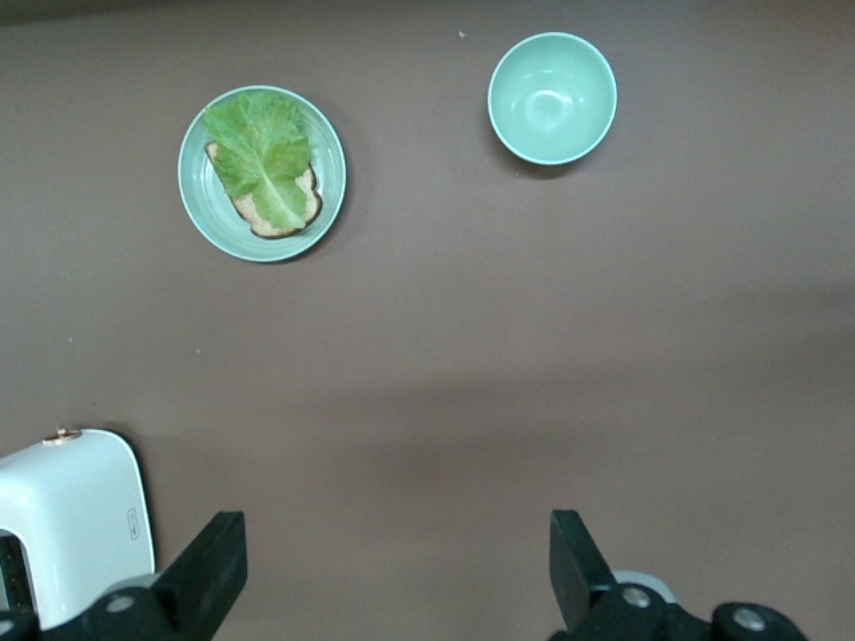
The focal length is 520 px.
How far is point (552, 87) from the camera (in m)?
0.575
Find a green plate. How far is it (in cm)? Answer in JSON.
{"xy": [211, 212], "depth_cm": 61.8}
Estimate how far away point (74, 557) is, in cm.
54.6
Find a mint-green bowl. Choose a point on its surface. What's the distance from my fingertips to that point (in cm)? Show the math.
Where the fingertips would meet: pixel (399, 522), depth ~ 16.4 cm
Mint-green bowl: pixel (553, 87), depth ~ 57.5 cm
Forward = object depth - fingertip depth = 57.5 - 16.4 = 41.1 cm
Right of the fingertips ~ 14.6 cm
Down from the fingertips ~ -32.9 cm
Distance = sqrt(forward**2 + right**2 + down**2) = sqrt(41.1**2 + 14.6**2 + (-32.9)**2) = 54.6 cm
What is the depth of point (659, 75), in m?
0.581
